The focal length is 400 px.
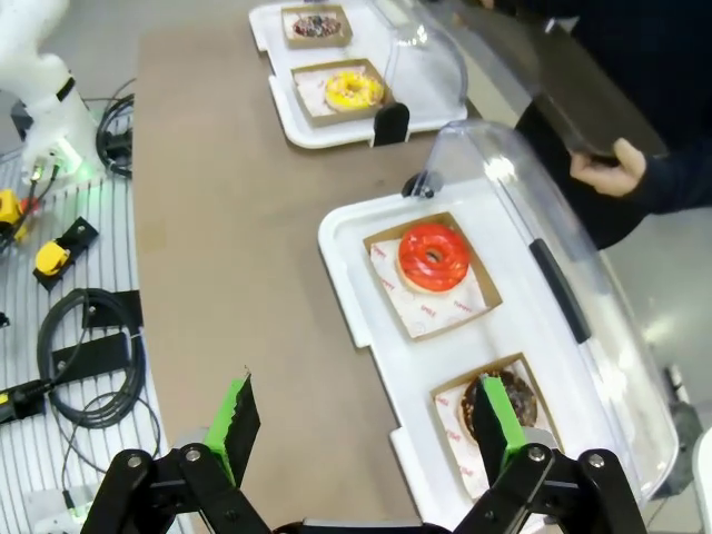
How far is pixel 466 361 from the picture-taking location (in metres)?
0.463

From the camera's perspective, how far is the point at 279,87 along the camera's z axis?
0.603 m

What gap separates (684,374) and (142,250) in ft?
6.975

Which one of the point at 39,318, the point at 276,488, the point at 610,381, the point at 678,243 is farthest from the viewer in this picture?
the point at 678,243

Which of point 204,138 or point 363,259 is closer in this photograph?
point 363,259

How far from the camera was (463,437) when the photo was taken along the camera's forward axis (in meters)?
0.420

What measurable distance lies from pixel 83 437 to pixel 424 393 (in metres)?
0.522

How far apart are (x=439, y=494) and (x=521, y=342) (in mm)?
213

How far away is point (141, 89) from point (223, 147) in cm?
25.3

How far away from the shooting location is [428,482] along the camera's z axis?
396 mm

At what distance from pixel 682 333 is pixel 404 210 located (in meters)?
1.887

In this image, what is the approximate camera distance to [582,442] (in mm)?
430

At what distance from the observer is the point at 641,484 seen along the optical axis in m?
0.253

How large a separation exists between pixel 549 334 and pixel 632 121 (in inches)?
13.26

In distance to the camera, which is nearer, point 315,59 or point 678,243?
point 315,59

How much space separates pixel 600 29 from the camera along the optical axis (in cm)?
49.4

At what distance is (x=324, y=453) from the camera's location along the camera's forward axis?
412 millimetres

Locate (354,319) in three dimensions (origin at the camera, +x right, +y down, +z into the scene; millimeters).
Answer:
(-2, 50, 452)

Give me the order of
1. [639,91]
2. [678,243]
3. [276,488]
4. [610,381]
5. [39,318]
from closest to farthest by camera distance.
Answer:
[610,381], [276,488], [639,91], [39,318], [678,243]

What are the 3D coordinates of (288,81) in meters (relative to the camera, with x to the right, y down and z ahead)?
(-0.115, -0.331, 0.630)

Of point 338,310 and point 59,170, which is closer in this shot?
point 338,310

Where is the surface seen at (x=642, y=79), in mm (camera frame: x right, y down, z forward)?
(449, -308, 464)

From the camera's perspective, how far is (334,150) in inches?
23.16
